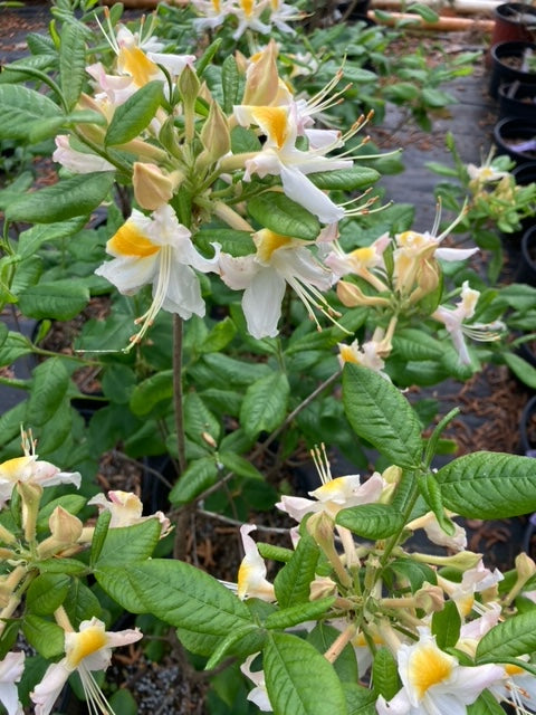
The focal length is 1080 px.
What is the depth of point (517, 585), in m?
0.504
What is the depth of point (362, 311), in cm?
63.7
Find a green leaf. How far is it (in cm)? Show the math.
Position in the image: (179, 596)
Opposite edges: (97, 571), (251, 620)
Size in pixels = sqrt((251 - 97)^2 + (620 - 571)^2) = 162 px
Actual size ≈ 5.9 cm
Distance = focal length * actual size / size in pixels = 1080 * 5.9 / 162 = 39.3 cm
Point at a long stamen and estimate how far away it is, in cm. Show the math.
Position in the image: (156, 296)
Opposite edges: (128, 351), (170, 246)
Size in pixels = sqrt((170 - 128)^2 + (351 - 246)^2) = 113 px
Actual size ≈ 4.8 cm
Distance = focal length * actual size / size in pixels = 1080 * 4.8 / 113 = 45.9 cm
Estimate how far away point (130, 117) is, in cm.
41.2
